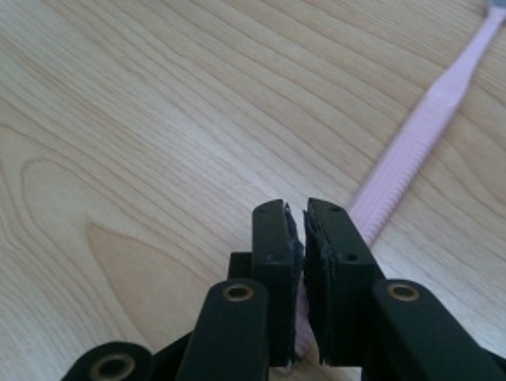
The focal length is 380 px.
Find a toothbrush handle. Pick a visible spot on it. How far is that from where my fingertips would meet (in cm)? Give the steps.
Where the fingertips would meet: at (292, 231), depth ≈ 11.2 cm
Toothbrush handle: at (376, 203), depth ≈ 12.6 cm
Ahead = object depth - fingertip depth = 12.6 - 11.2 = 1.4 cm
Right of the fingertips ≈ 2.9 cm
Down from the fingertips ≈ -0.8 cm
Distance = √(ahead² + right² + down²) = √(1.4² + 2.9² + (-0.8)²) = 3.3 cm
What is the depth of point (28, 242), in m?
0.14
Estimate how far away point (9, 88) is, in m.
0.17
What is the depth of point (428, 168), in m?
0.13
